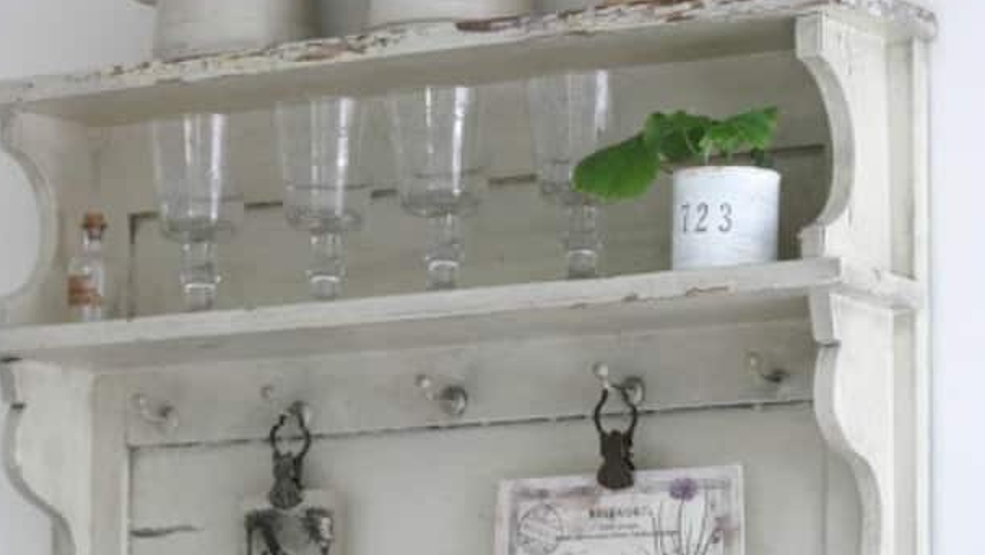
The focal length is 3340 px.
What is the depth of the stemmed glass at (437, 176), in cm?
278.5
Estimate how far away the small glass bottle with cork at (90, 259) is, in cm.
298.6
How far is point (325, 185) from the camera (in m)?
2.828
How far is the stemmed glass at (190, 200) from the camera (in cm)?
288.5
